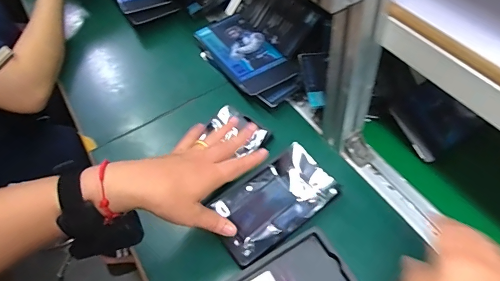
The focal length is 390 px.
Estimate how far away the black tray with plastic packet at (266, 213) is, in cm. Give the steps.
Endpoints: (221, 241), (323, 169)
True size ≈ 16.0 cm
Apparent size = √((323 − 221)² + (241 − 169)²) = 125 px
Distance from the camera = focal length × true size / apparent size = 390 × 16.0 / 125 = 49.9 cm
